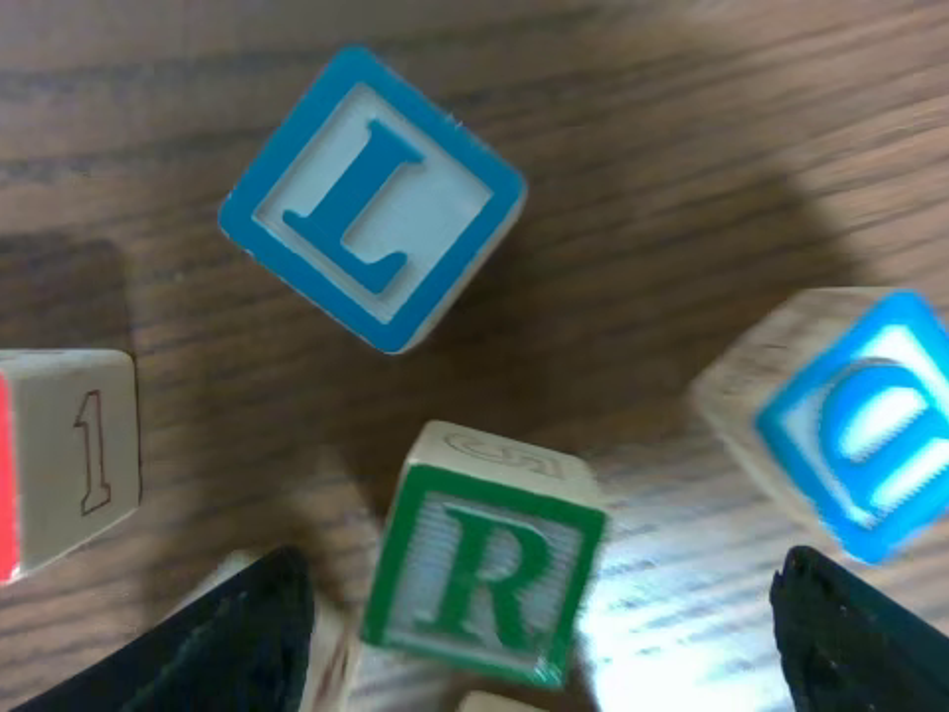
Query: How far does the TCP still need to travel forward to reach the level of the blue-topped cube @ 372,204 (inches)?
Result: Roughly 0.5 in.
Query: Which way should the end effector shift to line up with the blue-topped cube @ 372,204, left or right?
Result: Left.
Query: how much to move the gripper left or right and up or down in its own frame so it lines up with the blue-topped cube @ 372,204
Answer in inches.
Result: Left by 0.8 in and up by 2.1 in.
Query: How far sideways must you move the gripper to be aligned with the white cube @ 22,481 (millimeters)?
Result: Left by 69 mm.
